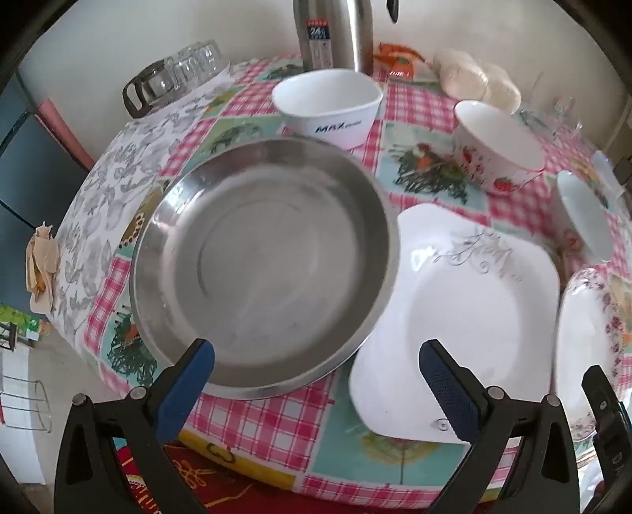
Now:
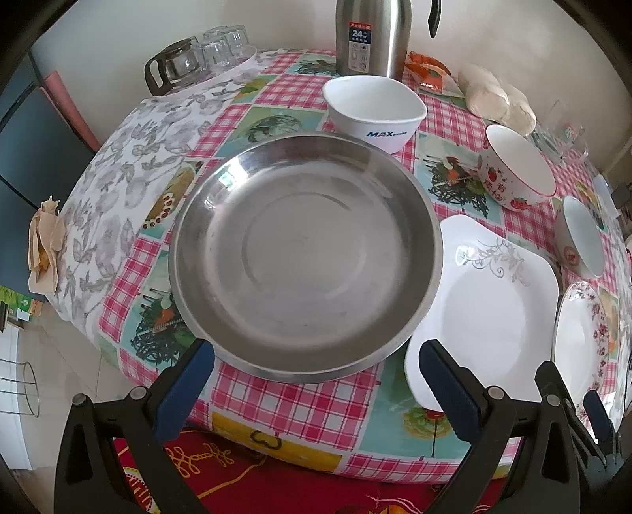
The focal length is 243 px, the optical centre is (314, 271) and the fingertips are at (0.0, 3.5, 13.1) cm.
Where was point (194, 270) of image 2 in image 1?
[153, 288]
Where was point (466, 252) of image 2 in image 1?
[438, 247]
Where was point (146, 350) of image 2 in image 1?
[119, 363]
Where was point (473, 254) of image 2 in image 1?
[446, 249]
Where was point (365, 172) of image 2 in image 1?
[317, 171]
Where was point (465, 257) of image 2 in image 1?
[437, 253]
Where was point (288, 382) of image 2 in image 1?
[235, 398]
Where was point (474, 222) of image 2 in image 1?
[446, 210]
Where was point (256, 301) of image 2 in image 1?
[210, 316]
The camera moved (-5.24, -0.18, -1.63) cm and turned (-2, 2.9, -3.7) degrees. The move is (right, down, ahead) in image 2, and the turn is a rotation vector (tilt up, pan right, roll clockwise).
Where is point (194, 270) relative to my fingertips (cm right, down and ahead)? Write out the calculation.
Match in image 1: (153, 288)
Lens distortion: too large to triangulate
Depth by eye: about 19.8 cm
Right of the camera: about -10.7 cm
Down from the camera: about -0.1 cm
Offset = (right, down, depth) - fingertips = (-10.7, -0.1, 19.8) - (0.0, 3.5, 13.1) = (-10.7, -3.6, 6.7) cm
Between the fingers? no
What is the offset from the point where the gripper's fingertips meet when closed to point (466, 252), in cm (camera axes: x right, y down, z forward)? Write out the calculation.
Match in image 1: (438, 247)
Lens distortion: too large to triangulate
Depth by eye: about 19.2 cm
Right of the camera: about 14.0 cm
Down from the camera: about -1.7 cm
Offset = (right, down, depth) - fingertips = (14.0, -1.7, 19.2) - (0.0, 3.5, 13.1) = (14.0, -5.2, 6.1) cm
Between the fingers? no
